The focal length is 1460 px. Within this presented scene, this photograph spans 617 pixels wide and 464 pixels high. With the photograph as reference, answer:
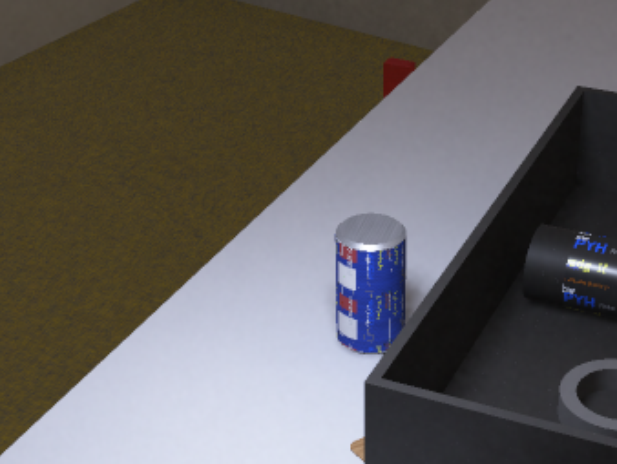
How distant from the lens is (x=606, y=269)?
1.392 m

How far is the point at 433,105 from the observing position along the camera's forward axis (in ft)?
6.111

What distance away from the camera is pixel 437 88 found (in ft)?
6.248

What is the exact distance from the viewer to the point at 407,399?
1144mm

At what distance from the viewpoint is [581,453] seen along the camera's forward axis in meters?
1.097

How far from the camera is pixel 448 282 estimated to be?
1.279 metres

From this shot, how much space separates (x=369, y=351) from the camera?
1388mm

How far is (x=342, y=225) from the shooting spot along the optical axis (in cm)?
136.4

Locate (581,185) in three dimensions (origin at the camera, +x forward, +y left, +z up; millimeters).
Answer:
(1666, -310, 53)

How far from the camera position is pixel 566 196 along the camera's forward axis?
1639mm
